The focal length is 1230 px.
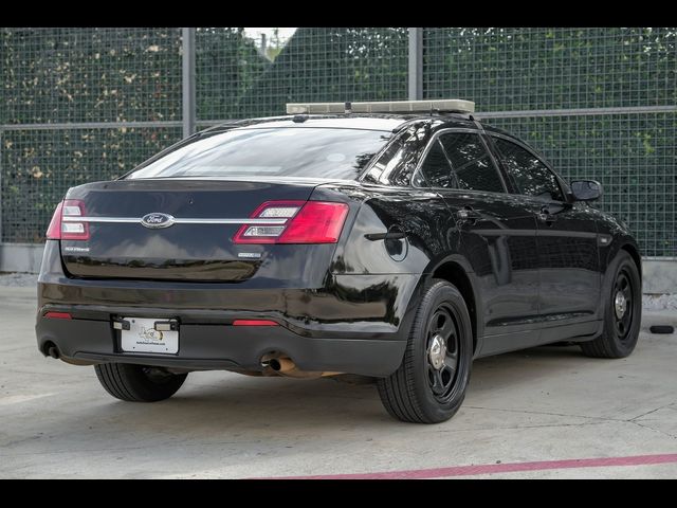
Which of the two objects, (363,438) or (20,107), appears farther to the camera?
(20,107)

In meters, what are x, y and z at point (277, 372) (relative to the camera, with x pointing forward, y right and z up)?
(5.84, -0.29, -0.56)

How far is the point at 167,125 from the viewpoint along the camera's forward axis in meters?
14.5

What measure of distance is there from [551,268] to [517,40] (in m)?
5.37

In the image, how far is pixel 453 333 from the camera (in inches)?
259

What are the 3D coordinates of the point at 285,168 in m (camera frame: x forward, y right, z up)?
(6.37, -0.28, 0.44)

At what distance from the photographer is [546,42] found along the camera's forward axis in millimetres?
12375

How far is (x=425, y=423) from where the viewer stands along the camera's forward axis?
20.8 feet

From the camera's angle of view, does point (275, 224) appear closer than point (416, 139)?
Yes

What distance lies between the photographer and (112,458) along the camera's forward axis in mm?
5664

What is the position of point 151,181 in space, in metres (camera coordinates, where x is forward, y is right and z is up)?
(6.12, -0.93, 0.36)

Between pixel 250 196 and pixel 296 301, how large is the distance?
0.55m

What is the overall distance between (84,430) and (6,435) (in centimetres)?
39

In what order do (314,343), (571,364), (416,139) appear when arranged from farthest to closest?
(571,364) > (416,139) > (314,343)

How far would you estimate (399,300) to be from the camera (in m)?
5.98

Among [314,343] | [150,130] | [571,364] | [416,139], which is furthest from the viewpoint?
[150,130]

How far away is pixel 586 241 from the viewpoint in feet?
27.1

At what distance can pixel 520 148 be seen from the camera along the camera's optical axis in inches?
322

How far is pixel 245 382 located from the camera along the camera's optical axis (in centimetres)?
787

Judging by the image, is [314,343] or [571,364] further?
[571,364]

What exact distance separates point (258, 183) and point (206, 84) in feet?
28.5

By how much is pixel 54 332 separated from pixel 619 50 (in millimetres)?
7610

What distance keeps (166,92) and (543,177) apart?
7.28 meters
